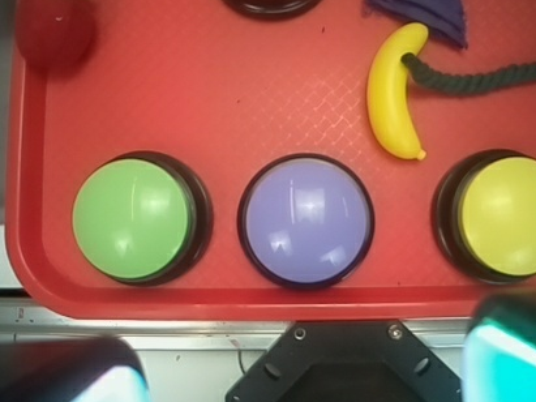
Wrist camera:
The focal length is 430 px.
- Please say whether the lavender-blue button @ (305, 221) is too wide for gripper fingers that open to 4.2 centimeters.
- Yes
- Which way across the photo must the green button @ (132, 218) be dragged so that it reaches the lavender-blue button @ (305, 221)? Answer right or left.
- Right
